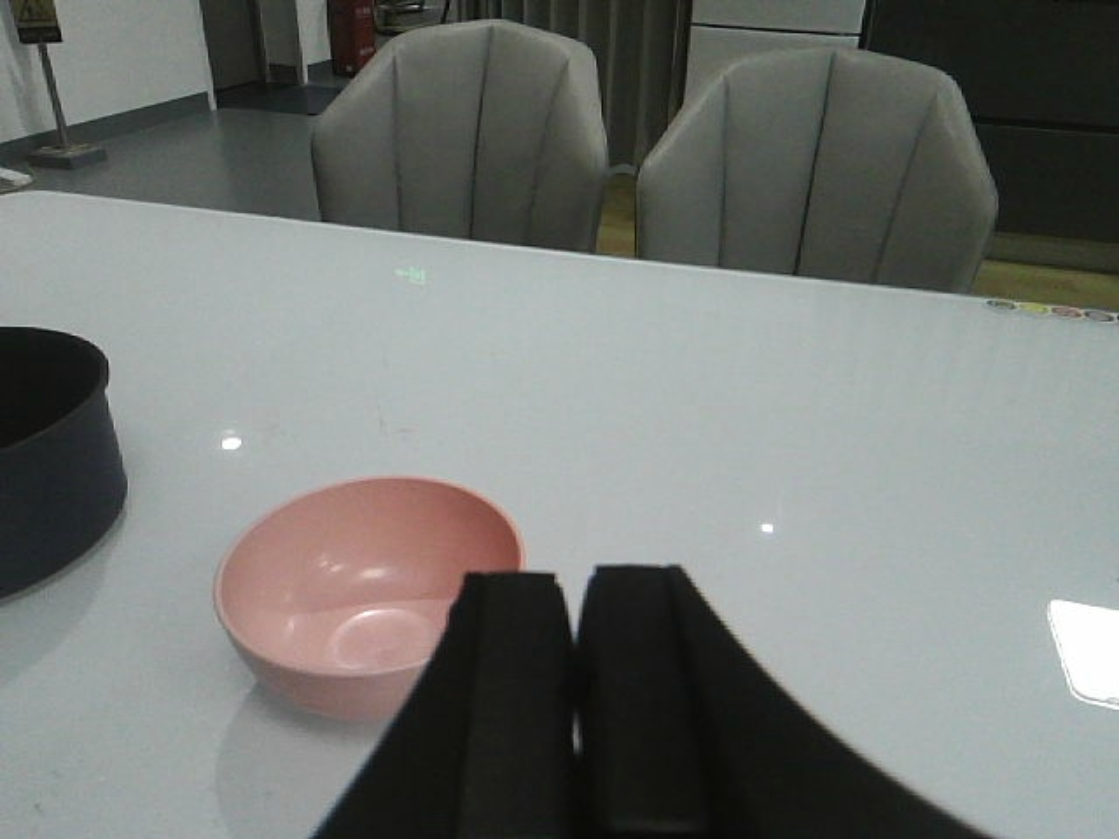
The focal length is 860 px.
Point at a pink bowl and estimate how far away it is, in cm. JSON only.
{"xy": [336, 593], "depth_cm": 43.0}
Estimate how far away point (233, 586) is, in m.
0.39
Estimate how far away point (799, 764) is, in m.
0.07
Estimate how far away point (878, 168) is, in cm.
119.9
